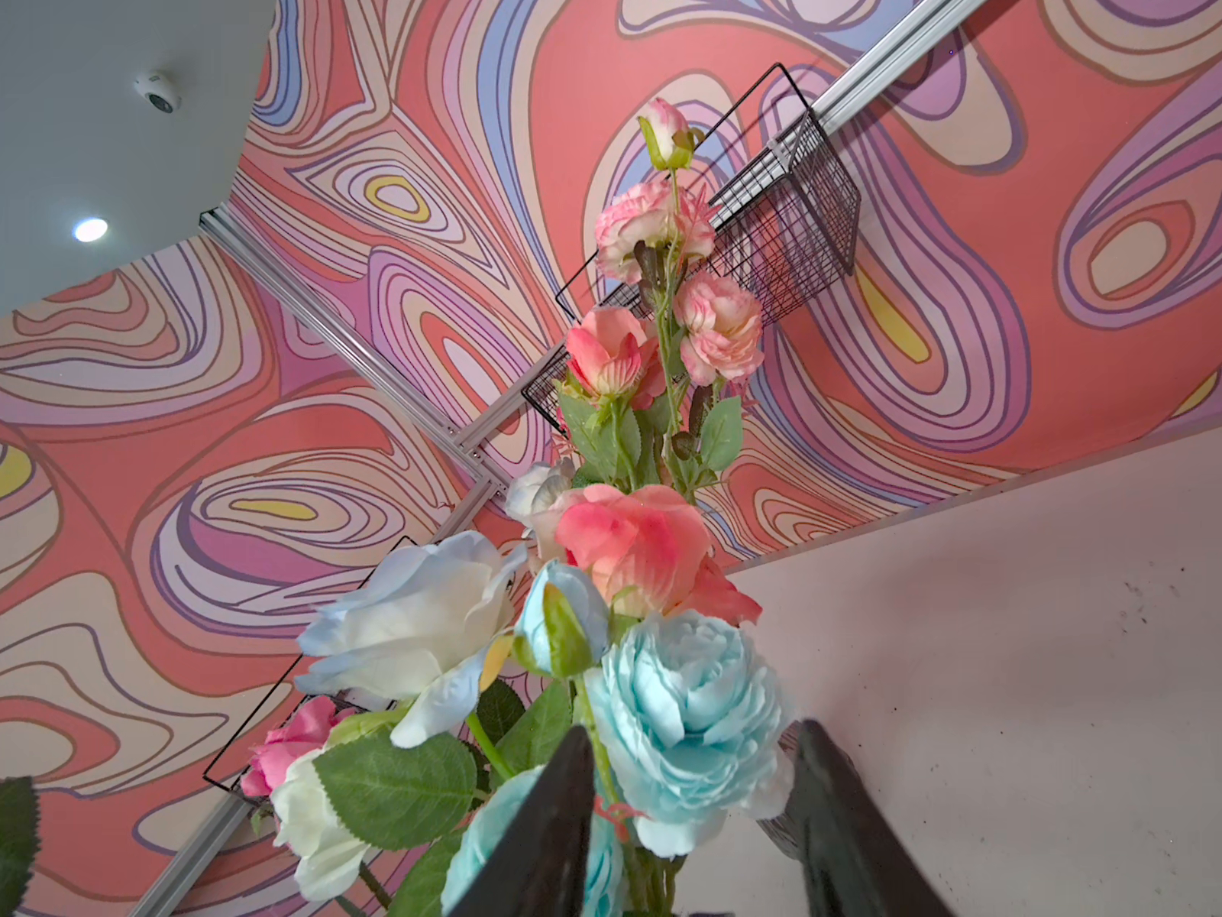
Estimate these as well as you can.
The real width of the pale blue rose near (685, 695) is roughly 58 mm.
The distance from the camera to the pale blue rose near (685, 695) is 161 mm.
The stem near (486, 750) appears at a camera distance of 218 mm.
